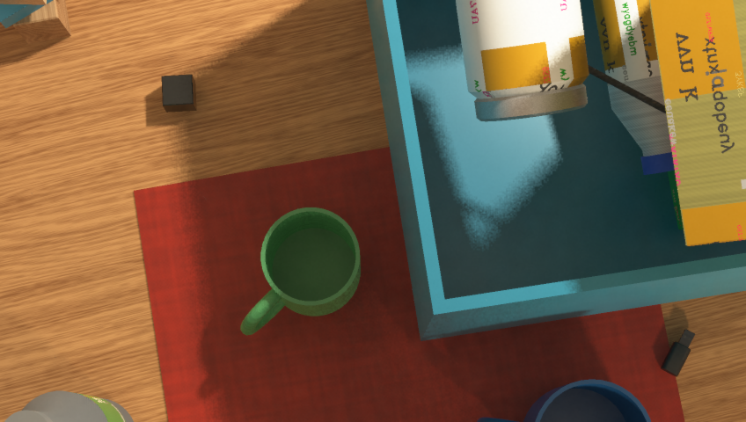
Query: How far is the jar at pixel <523, 56> away from the mug at pixel <306, 266>?
Result: My estimate is 277mm.
Query: what is distance of the cube at pixel <179, 93> to the camera
Result: I'd say 1109mm.
Query: how far is it the surface at <610, 78> to the surface at <676, 358>
Result: Somewhere around 234mm.
Query: How far is the jar at pixel <523, 56> from where the picture was taken?
Result: The camera is 914mm from the jar at pixel <523, 56>.
